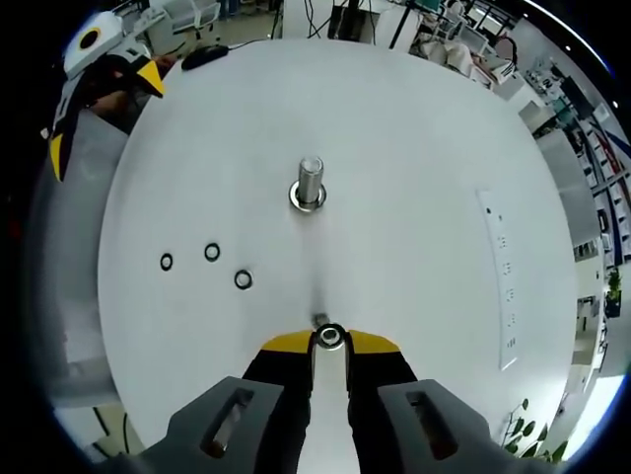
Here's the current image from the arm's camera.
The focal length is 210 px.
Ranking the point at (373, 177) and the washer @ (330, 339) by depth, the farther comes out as the point at (373, 177).
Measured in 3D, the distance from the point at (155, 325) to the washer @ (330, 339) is 19.1 centimetres.
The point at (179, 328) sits 16.1 centimetres from the camera.
